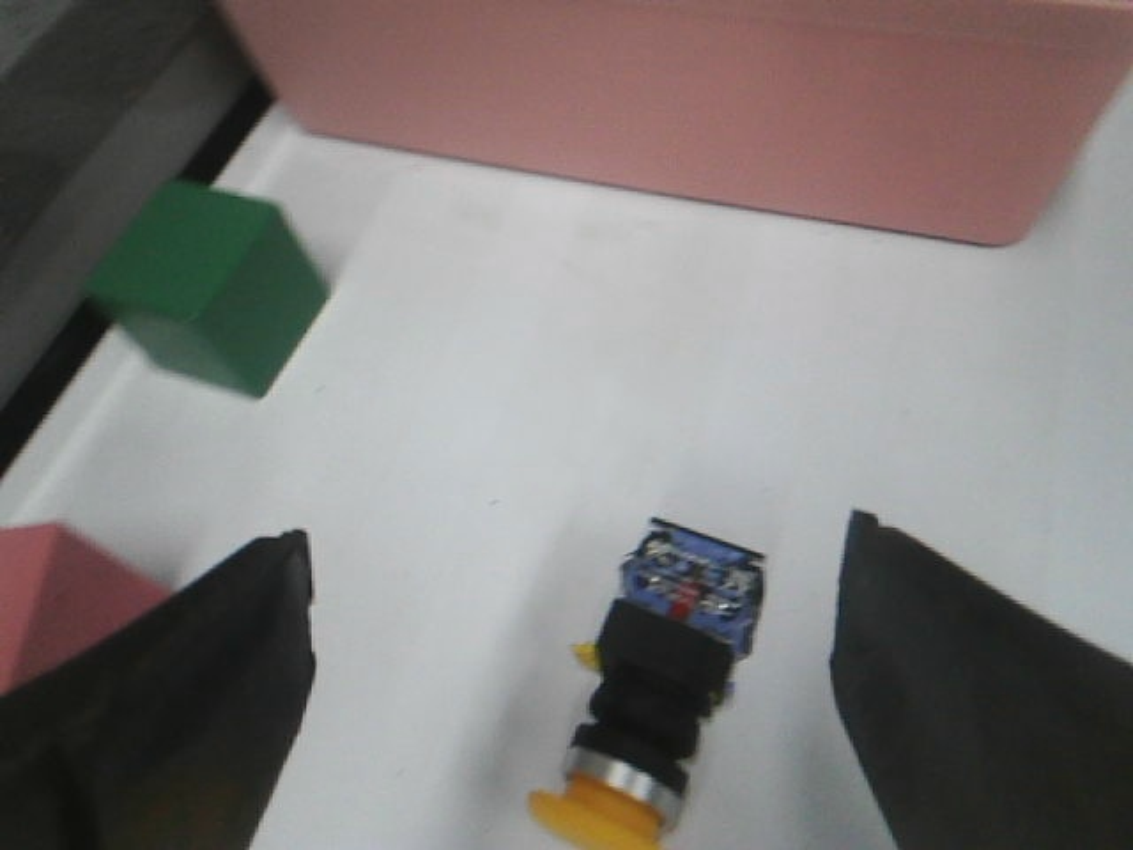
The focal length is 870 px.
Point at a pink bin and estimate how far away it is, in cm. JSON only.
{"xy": [923, 115], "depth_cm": 24.3}
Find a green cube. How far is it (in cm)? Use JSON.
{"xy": [209, 282], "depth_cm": 26.8}
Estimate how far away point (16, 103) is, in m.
0.26
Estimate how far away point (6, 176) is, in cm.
26.1
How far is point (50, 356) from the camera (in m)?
0.30
